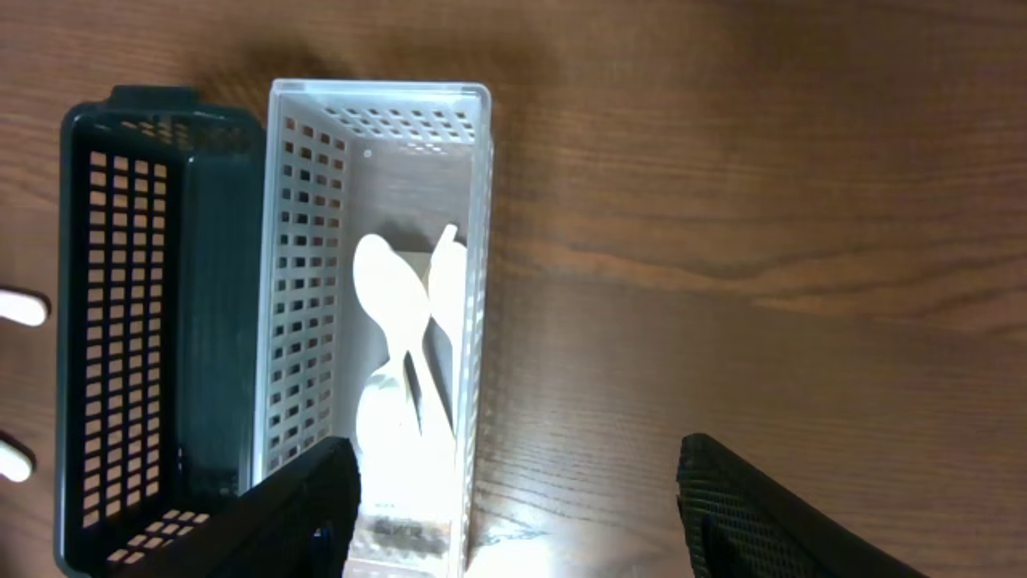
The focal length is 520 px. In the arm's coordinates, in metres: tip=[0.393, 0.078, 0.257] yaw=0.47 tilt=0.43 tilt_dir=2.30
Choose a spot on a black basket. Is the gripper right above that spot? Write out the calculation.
Black basket: at (162, 153)
Spot straight below the gripper: (556, 331)
Error right in the image ≈ -0.270 m
Error up in the image ≈ 0.122 m
Image right, in the arm's axes = (cos(yaw), sin(yaw)) = (cos(0.47), sin(0.47)) = (0.892, 0.453)
Image up, in the arm's axes = (-sin(yaw), cos(yaw)) = (-0.453, 0.892)
Move = error right × image right + error up × image up = -0.270 × (0.892, 0.453) + 0.122 × (-0.453, 0.892) = (-0.296, -0.013) m
Goal = tip + move = (0.393, 0.078) + (-0.296, -0.013) = (0.097, 0.065) m
Length of the move = √((-0.296)² + (-0.013)²) = 0.296 m
Lined up (within 0.02 m)? 0.296 ≥ 0.02, so no
